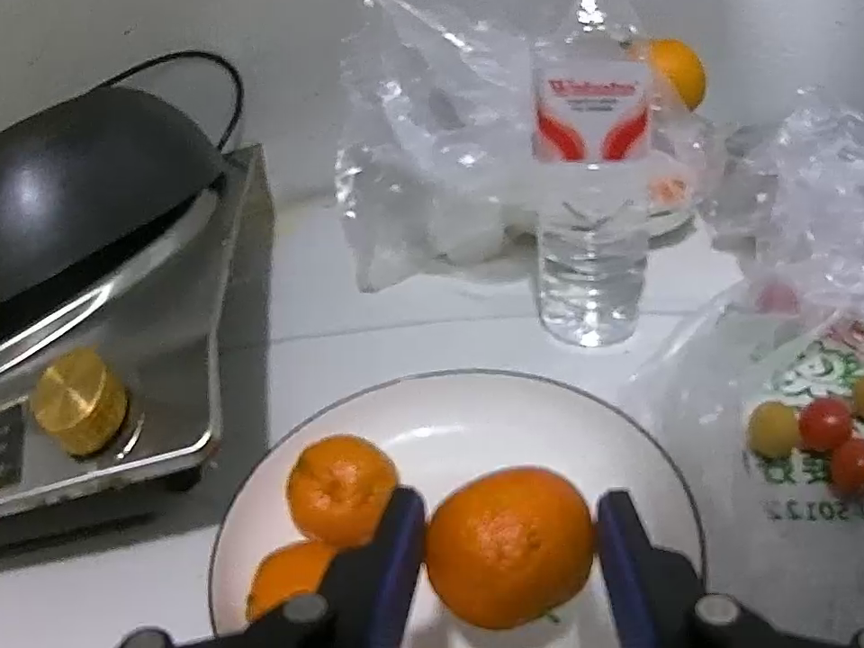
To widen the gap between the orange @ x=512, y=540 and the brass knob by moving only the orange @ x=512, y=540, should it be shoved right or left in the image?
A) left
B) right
B
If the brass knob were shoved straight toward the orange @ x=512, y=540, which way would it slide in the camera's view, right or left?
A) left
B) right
B
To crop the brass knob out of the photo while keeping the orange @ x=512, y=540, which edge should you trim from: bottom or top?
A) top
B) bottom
A
